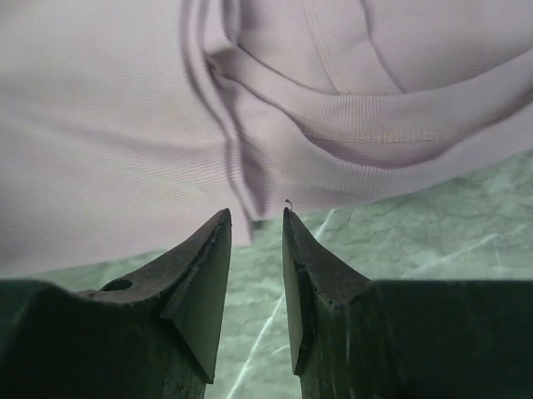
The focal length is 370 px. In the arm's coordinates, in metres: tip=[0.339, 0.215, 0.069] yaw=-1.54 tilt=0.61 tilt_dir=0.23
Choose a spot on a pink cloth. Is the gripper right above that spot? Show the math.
Pink cloth: pixel (150, 92)
Where the gripper would land: (273, 181)
Offset right in the picture: about -0.066 m
Offset up in the picture: about 0.047 m
Picture right, in the arm's axes = (cos(yaw), sin(yaw)) = (cos(-1.54), sin(-1.54)) = (0.031, -1.000)
Picture up, in the arm's axes = (-sin(yaw), cos(yaw)) = (1.000, 0.031)
Move = offset right * picture right + offset up * picture up = -0.066 * (0.031, -1.000) + 0.047 * (1.000, 0.031) = (0.045, 0.067) m
Goal = tip + move = (0.339, 0.215) + (0.045, 0.067) = (0.384, 0.282) m
Length of the move = sqrt(0.045^2 + 0.067^2) = 0.081 m
Lined up (within 0.02 m)? 0.081 >= 0.02, so no
